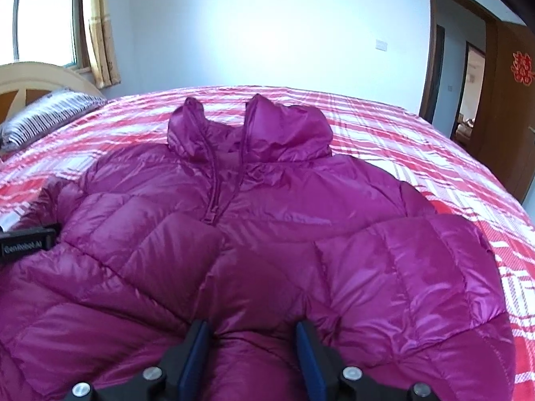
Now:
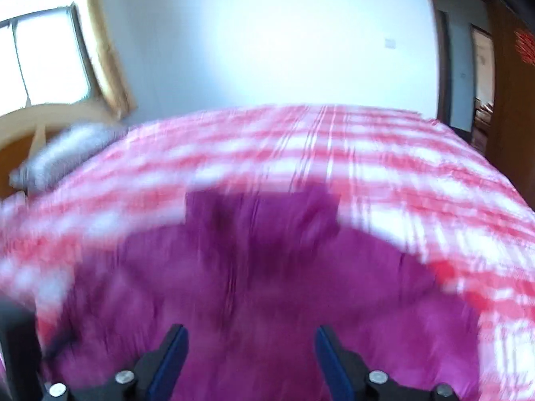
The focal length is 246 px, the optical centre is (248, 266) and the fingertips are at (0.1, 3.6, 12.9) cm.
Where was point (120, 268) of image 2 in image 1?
[89, 186]
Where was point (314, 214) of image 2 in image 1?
[307, 138]
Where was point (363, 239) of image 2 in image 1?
[360, 164]
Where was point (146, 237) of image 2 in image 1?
[119, 155]
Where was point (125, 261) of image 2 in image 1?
[94, 179]
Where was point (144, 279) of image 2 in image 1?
[114, 186]
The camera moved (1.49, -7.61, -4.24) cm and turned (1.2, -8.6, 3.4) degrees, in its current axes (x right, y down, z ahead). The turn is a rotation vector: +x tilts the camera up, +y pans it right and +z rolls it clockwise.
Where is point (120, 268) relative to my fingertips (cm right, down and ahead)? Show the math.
Same point in image 1: (89, 186)
Lens distortion: too large to triangulate
Depth by eye ≈ 26.8 cm
Right of the camera ≈ -15.4 cm
Down from the camera ≈ 0.2 cm
From the fingertips = (right, down, depth) − fingertips = (-15.4, 0.2, 26.8) − (0.1, 3.6, 12.9) = (-15.5, -3.4, 13.9) cm
Would the fingertips close on that exact spot? no
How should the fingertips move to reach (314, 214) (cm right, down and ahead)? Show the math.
Same point in image 1: (307, 138)
Lens distortion: too large to triangulate
Depth by eye ≈ 23.9 cm
Right of the camera ≈ 6.6 cm
Down from the camera ≈ -5.3 cm
From the fingertips = (right, down, depth) − fingertips = (6.6, -5.3, 23.9) − (0.1, 3.6, 12.9) = (6.5, -8.9, 11.0) cm
Would the fingertips close on that exact spot? no
